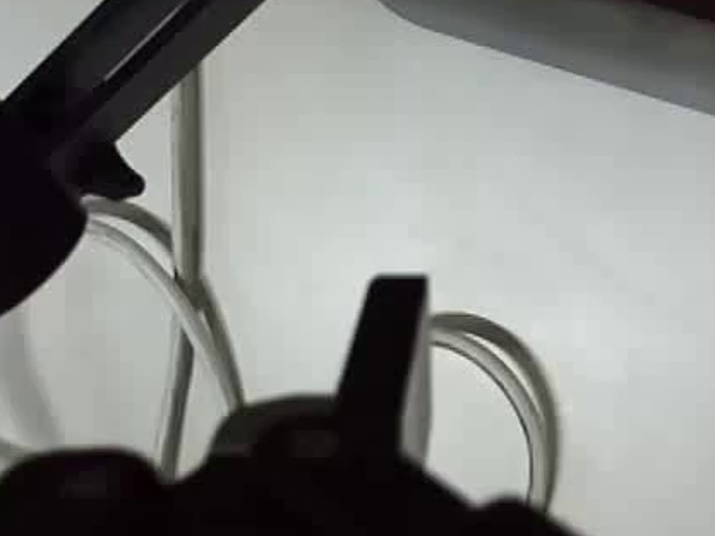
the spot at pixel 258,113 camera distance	0.561 metres
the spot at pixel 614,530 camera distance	0.530 metres
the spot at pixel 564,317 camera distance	0.523 metres
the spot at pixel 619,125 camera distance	0.500 metres
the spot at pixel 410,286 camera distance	0.155 metres
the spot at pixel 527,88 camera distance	0.512 metres
